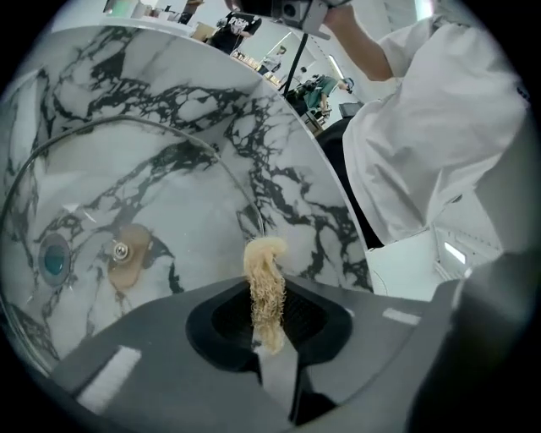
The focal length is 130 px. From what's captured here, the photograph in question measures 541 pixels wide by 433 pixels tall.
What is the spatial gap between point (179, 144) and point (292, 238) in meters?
0.246

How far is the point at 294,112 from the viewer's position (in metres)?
0.124

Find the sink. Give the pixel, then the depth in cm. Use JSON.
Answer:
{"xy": [300, 198], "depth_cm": 13.0}

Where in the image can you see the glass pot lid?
(168, 194)

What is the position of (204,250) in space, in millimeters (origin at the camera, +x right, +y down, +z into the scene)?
(-87, 49, 161)

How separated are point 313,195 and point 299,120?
8.7 cm

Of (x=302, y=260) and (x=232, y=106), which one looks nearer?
(x=302, y=260)

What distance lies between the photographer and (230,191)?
0.219m

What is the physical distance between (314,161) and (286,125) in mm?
59

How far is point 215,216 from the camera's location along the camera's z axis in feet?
0.625

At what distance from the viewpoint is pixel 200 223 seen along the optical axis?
171 millimetres

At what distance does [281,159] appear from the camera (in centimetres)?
14.1

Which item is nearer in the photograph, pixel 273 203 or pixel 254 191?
pixel 273 203

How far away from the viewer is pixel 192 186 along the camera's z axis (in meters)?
0.181

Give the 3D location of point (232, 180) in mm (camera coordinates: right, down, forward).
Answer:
(-62, -61, 215)

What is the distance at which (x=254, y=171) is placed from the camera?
0.572ft

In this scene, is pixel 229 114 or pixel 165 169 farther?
pixel 229 114

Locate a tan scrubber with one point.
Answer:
[264,282]

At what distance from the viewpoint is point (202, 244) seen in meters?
0.163

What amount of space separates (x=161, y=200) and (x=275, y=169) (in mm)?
158
